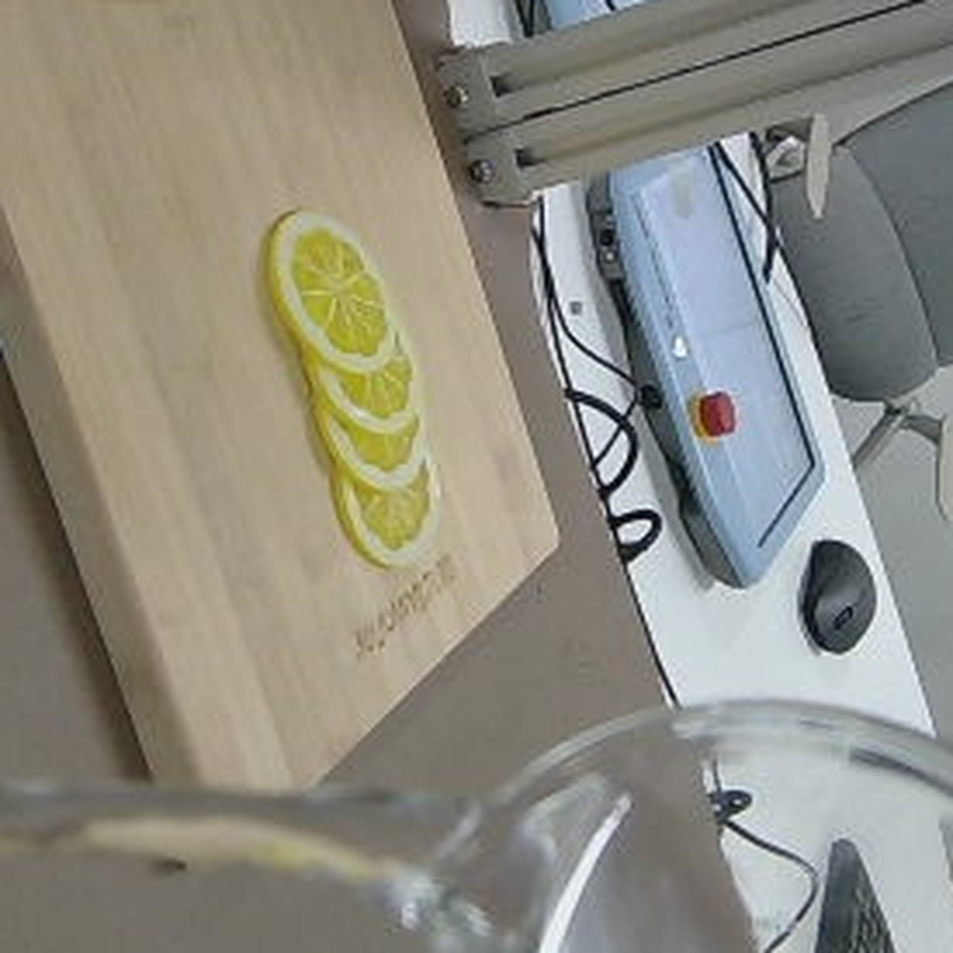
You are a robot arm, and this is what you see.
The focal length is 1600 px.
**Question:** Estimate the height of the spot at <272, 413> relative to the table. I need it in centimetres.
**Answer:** 1.6

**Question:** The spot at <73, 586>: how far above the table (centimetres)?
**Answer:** 0.0

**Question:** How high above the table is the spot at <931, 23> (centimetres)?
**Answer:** 20.3

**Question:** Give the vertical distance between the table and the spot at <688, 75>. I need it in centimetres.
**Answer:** 10.6

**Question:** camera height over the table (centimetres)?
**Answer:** 33.2

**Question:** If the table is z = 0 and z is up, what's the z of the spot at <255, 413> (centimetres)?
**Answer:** 1.7

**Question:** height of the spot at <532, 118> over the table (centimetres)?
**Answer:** 3.7

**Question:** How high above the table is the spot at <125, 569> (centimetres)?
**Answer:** 1.6

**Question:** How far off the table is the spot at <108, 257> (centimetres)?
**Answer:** 1.8

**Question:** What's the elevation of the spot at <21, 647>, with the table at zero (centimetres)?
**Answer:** 0.0

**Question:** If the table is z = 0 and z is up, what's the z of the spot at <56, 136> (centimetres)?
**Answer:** 1.8

